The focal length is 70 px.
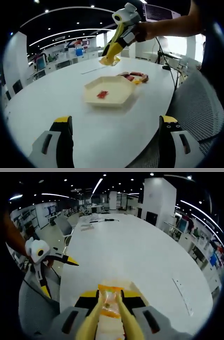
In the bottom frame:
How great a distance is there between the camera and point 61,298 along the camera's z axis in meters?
0.23

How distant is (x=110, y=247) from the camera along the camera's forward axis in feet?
1.59

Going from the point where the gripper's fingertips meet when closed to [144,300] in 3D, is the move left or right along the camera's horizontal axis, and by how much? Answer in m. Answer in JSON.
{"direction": "right", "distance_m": 0.110}

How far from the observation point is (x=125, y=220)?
3.331 feet

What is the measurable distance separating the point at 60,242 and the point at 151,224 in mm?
3303

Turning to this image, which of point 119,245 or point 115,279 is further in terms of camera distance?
point 119,245

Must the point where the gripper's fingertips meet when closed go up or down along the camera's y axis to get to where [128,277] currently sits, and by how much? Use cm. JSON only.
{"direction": "down", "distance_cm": 3.2}

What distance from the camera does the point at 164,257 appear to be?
0.43m

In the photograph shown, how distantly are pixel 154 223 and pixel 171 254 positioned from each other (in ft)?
7.50

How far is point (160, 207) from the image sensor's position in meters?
1.63

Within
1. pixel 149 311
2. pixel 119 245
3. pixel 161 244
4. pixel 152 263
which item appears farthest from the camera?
pixel 161 244

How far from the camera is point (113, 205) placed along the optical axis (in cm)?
493.0

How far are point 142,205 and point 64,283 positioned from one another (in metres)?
3.55

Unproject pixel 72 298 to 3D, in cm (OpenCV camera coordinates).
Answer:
(-15.1, 16.5, 23.5)

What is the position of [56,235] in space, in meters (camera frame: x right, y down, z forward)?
(-2.447, -1.008, 2.545)

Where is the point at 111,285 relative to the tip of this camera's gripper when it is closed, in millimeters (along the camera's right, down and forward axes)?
(-8, 52, 144)

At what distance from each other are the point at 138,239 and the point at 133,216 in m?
1.16

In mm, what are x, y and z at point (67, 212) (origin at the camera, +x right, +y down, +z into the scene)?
(-3755, -3995, 4746)

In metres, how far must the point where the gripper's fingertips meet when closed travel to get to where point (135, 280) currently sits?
0.21

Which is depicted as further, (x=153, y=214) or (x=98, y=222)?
(x=153, y=214)

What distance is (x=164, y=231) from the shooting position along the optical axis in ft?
7.50

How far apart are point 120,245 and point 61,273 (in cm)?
40.3

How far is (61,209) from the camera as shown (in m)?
4.16

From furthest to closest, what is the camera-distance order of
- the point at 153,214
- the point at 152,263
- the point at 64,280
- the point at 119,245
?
1. the point at 153,214
2. the point at 119,245
3. the point at 152,263
4. the point at 64,280

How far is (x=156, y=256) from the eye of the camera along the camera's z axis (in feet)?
1.41

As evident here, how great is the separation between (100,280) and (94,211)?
5.44m
